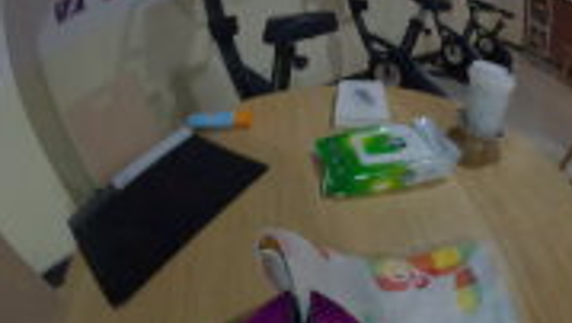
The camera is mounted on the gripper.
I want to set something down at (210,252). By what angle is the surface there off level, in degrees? Approximately 0°
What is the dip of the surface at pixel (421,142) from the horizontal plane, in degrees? Approximately 4°
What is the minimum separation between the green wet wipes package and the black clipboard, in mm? Approximately 79 mm
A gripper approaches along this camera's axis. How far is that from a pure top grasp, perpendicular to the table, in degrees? Approximately 54°
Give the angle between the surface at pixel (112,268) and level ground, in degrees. Approximately 3°
